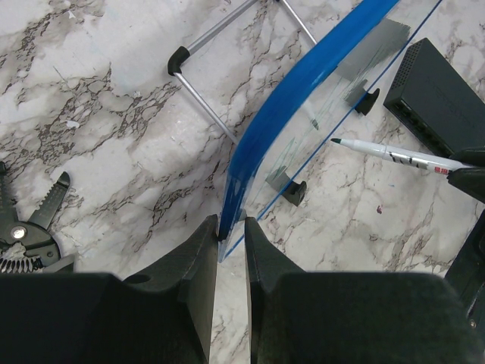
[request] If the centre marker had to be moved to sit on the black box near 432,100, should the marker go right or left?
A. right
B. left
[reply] A. right
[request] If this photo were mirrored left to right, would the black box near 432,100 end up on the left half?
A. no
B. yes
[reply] B. yes
